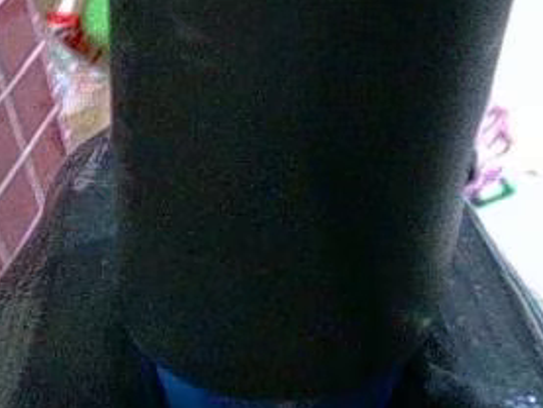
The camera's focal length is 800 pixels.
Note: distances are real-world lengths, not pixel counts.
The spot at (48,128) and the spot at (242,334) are 45 centimetres apart.
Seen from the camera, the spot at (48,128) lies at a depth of 48 centimetres.
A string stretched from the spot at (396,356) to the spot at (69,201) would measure 3 centimetres.
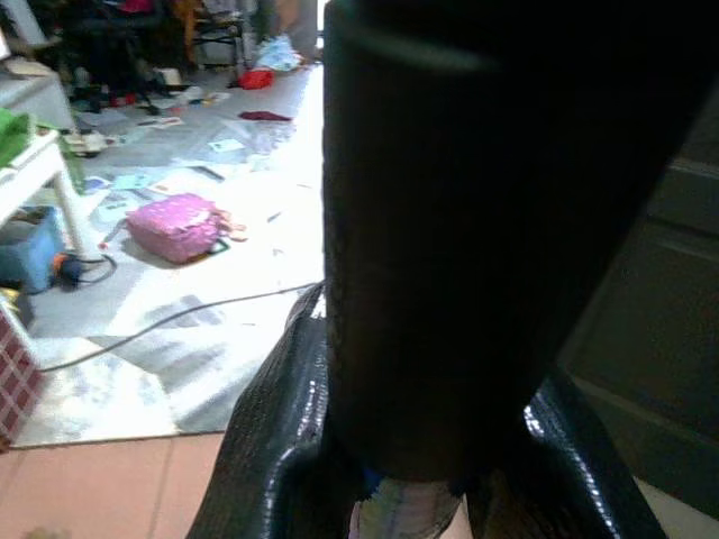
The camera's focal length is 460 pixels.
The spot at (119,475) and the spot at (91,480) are 5 centimetres apart.
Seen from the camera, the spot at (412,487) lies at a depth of 7 centimetres.
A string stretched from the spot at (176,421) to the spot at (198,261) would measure 57 centimetres.
